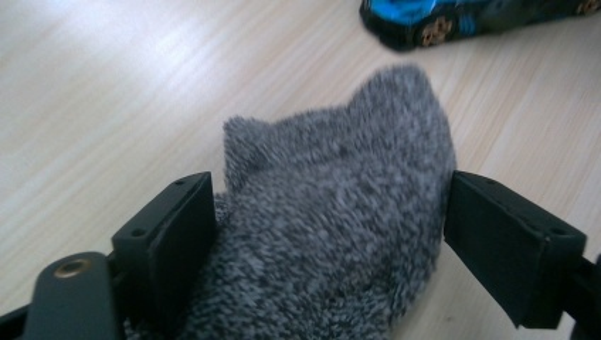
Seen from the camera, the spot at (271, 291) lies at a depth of 8.3 cm.
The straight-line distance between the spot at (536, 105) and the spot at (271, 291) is 16.3 cm.
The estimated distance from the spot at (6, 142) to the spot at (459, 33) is 27.4 cm.
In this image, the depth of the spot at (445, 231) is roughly 10.0 cm.
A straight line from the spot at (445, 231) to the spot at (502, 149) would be 7.6 cm long.
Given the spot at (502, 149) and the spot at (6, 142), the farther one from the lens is the spot at (6, 142).
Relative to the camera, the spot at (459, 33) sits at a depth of 17.8 cm.
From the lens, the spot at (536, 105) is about 15.7 cm away.
